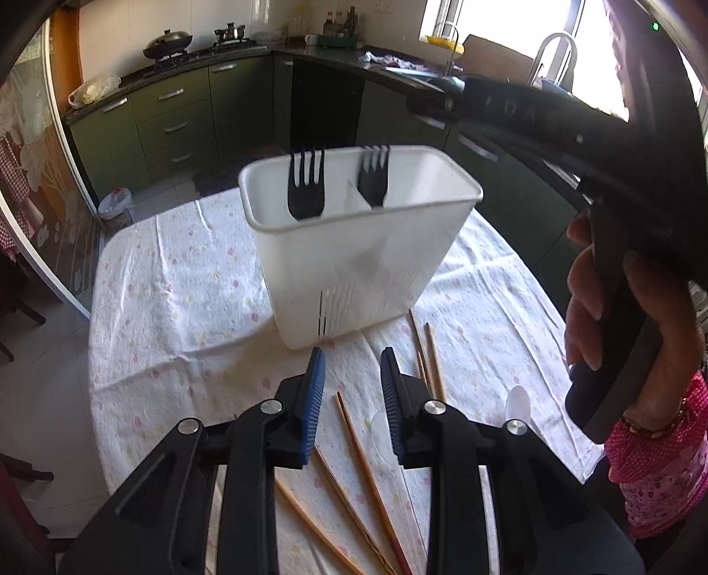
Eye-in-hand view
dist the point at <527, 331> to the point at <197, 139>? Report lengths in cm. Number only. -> 185.9
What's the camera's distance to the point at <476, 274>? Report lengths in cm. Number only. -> 32.6
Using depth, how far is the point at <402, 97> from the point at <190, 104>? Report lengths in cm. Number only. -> 125.2
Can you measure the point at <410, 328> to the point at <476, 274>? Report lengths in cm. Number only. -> 12.8
